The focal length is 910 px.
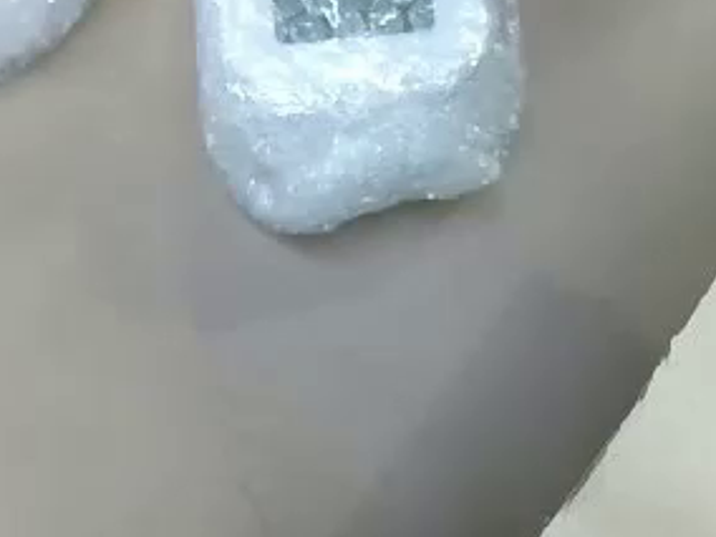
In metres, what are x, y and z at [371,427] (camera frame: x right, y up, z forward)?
(0.004, -0.044, 0.252)

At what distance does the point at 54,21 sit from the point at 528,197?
0.152 m

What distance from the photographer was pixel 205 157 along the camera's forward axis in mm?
270

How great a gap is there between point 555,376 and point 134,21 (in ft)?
0.560

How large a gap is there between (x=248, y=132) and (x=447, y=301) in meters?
0.076

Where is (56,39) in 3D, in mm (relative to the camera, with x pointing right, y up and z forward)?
(-95, 72, 270)

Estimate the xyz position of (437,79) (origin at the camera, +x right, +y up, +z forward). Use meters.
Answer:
(0.019, 0.047, 0.222)

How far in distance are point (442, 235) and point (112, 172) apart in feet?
0.330

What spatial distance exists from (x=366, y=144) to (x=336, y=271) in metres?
0.049

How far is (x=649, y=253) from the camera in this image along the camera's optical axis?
26.4 centimetres

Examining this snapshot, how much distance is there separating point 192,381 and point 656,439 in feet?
0.483

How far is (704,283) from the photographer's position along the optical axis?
261mm

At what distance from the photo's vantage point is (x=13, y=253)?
26.2 cm

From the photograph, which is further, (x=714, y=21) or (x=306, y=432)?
(x=714, y=21)

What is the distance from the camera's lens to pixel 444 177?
0.783ft

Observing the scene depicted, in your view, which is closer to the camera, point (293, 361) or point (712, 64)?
point (293, 361)

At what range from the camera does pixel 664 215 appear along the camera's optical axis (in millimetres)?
267

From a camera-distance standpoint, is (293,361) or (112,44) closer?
(293,361)

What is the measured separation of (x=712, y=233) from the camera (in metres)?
0.265

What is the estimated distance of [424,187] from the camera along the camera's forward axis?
0.239 m

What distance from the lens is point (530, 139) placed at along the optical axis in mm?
272
